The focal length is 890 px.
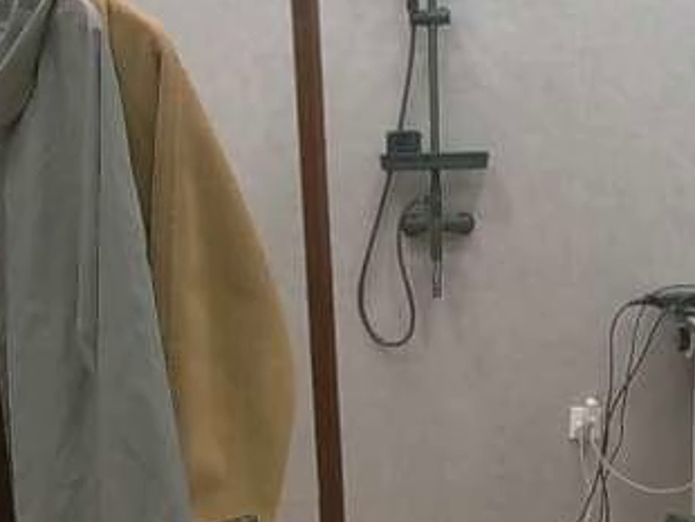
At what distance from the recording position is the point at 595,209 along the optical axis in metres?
2.299

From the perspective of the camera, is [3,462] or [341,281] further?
[341,281]

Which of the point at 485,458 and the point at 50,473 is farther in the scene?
the point at 485,458

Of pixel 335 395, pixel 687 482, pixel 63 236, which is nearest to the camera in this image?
pixel 63 236

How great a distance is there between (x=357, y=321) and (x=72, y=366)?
1527 mm

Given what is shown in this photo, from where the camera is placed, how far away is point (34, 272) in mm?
928

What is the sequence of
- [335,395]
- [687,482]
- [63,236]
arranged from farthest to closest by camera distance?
1. [687,482]
2. [335,395]
3. [63,236]

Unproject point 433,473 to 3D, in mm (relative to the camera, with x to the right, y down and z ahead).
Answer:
(243, 596, 2422)

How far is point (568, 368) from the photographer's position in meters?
2.340

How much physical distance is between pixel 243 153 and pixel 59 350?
1.533m

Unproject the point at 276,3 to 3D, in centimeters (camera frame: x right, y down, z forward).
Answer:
(-17.7, -66.6, 237.3)

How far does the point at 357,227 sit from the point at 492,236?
1.186ft

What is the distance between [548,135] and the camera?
2305 millimetres

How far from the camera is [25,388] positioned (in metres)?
0.940

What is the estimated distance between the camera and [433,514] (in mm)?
2430

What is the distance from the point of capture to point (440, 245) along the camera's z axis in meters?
2.293

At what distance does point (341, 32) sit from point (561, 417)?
3.884 ft

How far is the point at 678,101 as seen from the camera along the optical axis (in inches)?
88.44

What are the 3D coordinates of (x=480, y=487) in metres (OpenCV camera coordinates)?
(0.373, 0.632, 2.403)

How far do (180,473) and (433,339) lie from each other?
158.1cm

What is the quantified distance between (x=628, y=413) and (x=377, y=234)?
0.834 m

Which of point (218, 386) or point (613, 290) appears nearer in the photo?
point (218, 386)

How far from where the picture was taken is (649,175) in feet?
7.454
